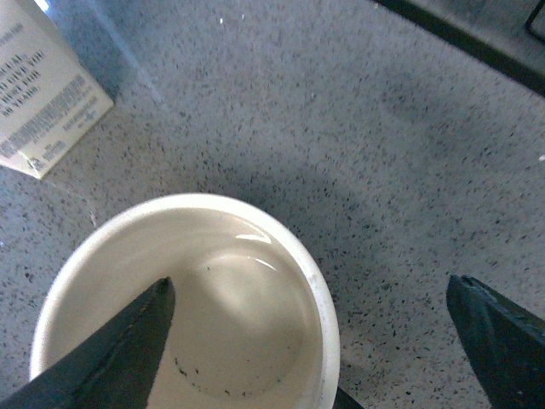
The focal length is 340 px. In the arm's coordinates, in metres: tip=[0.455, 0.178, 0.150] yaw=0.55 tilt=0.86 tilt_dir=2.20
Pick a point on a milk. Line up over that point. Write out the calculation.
Milk: pixel (43, 95)
Spot straight below the gripper: (299, 287)
Error right in the image ≈ -0.141 m
Error up in the image ≈ 0.106 m
Image right, in the arm's axes = (cos(yaw), sin(yaw)) = (cos(0.55), sin(0.55)) = (0.853, 0.523)
Image up, in the arm's axes = (-sin(yaw), cos(yaw)) = (-0.523, 0.853)
Move = error right × image right + error up × image up = -0.141 × (0.853, 0.523) + 0.106 × (-0.523, 0.853) = (-0.176, 0.017) m
Goal = tip + move = (0.455, 0.178) + (-0.176, 0.017) = (0.279, 0.195) m
Distance to move = √((-0.176)² + 0.017²) = 0.177 m
Lined up before moving (within 0.02 m)? 0.177 ≥ 0.02, so no
